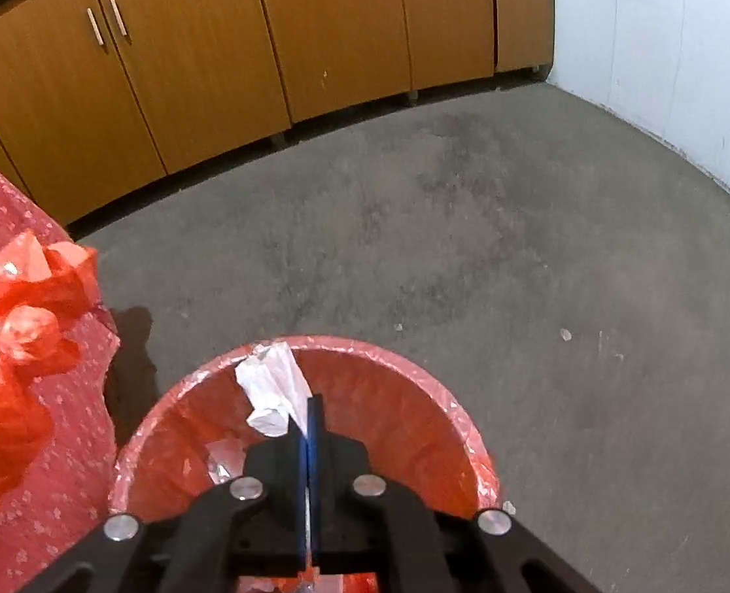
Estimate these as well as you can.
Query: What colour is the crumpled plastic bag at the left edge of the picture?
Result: The crumpled bag is orange-red.
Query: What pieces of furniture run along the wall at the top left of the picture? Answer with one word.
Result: Cabinets
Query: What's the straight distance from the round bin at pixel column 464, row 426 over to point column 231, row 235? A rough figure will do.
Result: Roughly 75 centimeters.
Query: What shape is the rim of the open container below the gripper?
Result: Round, like a circle
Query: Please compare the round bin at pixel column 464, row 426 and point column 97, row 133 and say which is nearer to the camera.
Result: The round bin at pixel column 464, row 426.
